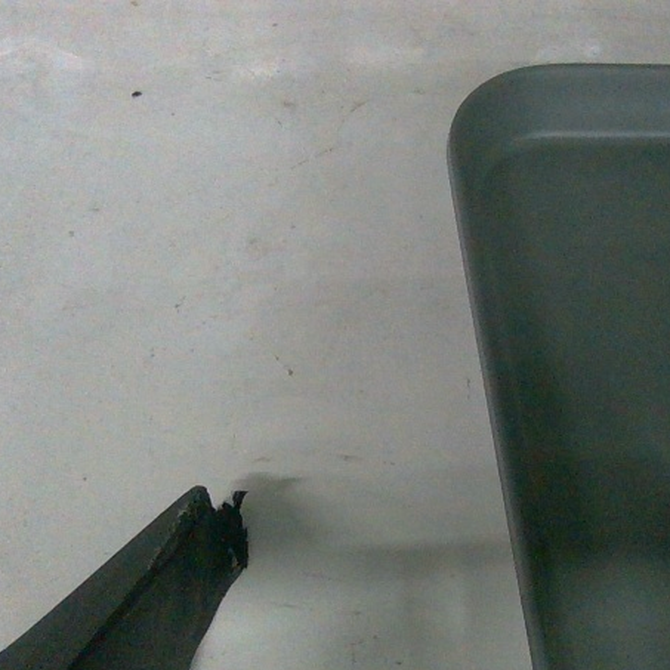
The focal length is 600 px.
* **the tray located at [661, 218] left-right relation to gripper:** Right
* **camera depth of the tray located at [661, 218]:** 15 centimetres
